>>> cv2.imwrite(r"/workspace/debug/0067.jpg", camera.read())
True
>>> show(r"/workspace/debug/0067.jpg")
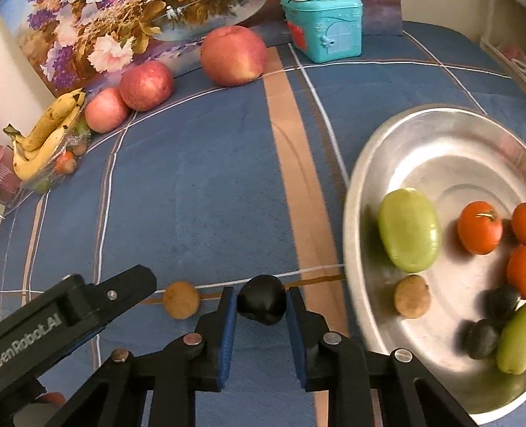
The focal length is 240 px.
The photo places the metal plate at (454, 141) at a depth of fifteen centimetres.
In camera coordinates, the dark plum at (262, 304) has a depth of eleven centimetres.
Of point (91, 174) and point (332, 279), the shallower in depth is point (332, 279).
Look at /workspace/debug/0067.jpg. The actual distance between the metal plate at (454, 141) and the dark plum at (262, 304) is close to twenty centimetres.
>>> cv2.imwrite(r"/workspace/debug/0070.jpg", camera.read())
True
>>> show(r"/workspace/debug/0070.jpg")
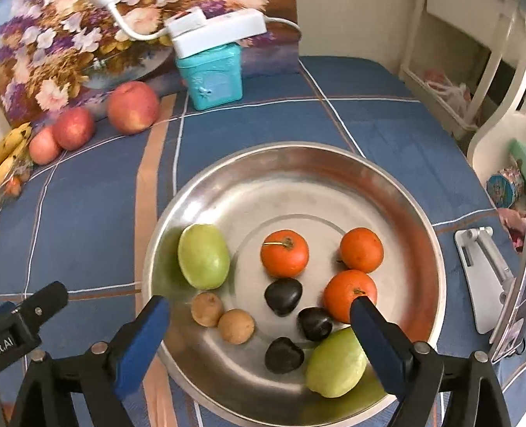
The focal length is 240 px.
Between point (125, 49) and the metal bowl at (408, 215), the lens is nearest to the metal bowl at (408, 215).
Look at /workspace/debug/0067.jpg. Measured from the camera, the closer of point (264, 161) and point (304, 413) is point (304, 413).
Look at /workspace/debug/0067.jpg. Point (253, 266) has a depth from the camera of sixteen centimetres.
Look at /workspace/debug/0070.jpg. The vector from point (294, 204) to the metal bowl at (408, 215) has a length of ten centimetres.
